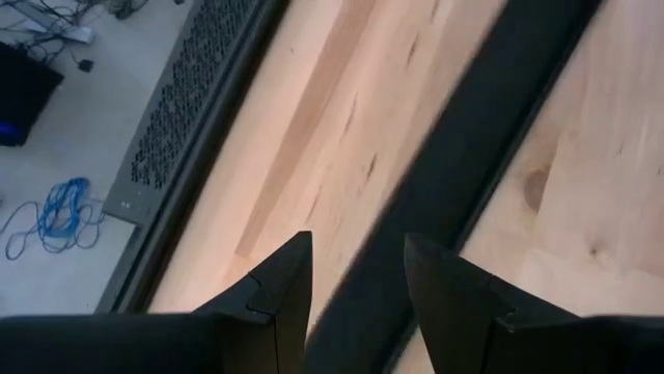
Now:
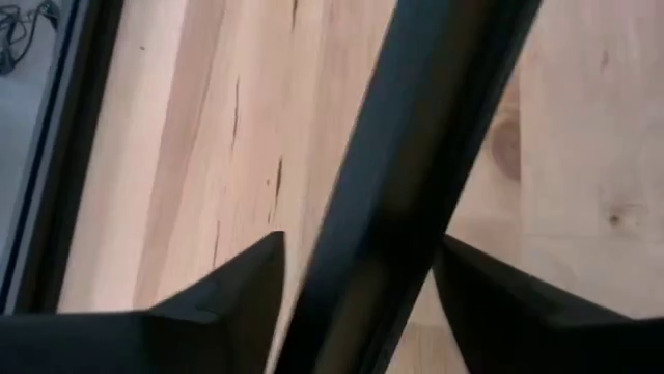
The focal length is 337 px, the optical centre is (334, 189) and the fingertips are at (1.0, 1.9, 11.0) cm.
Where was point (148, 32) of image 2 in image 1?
[299, 37]
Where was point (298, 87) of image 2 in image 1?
[400, 108]
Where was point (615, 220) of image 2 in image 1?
[594, 253]
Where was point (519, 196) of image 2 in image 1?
[534, 222]
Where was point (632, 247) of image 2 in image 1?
[599, 273]
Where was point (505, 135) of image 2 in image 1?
[536, 180]
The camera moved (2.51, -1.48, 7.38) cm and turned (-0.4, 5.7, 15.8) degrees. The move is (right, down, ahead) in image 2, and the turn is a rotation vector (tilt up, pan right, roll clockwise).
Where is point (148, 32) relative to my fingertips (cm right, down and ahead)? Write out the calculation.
In image 1: (299, 37)
Lens distortion: small
With the camera's turn undone = (299, 37) rotated by (0.4, -5.7, -15.8) degrees = (223, 51)
Shift in x = 223 - 148 = 75 px
Pixels from centre = 223 - 334 = -111 px
Depth = (focal length * move right - pixels from centre * move ahead) / shift = (337 * 2.51 - (-111) * 7.38) / 75 = (845.87 - (-819.18)) / 75 = 1665.05 / 75 = 22.2 cm
Right of the camera = (x - centre x) * depth / focal length = (148 - 334) * 22.2 / 337 = -12.3 cm
Down from the camera = (y - centre y) * depth / focal length = (32 - 189) * 22.2 / 337 = -10.3 cm
From the fingertips = (right, down, depth) - fingertips = (-12.3, -10.3, 22.2) - (1.0, 1.9, 11.0) = (-13.3, -12.2, 11.2) cm
Between the fingers? no
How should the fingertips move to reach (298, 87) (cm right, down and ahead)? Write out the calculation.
In image 1: (400, 108)
Lens distortion: small
With the camera's turn undone = (400, 108) rotated by (0.4, -5.7, -15.8) degrees = (342, 96)
Shift in x = 342 - 298 = 44 px
Pixels from centre = 342 - 334 = 8 px
Depth = (focal length * move right - pixels from centre * move ahead) / shift = (337 * 2.51 - 8 * 7.38) / 44 = (845.87 - 59.04) / 44 = 786.83 / 44 = 17.9 cm
Right of the camera = (x - centre x) * depth / focal length = (298 - 334) * 17.9 / 337 = -1.9 cm
Down from the camera = (y - centre y) * depth / focal length = (87 - 189) * 17.9 / 337 = -5.4 cm
From the fingertips = (right, down, depth) - fingertips = (-1.9, -5.4, 17.9) - (1.0, 1.9, 11.0) = (-2.9, -7.3, 6.9) cm
Between the fingers? no
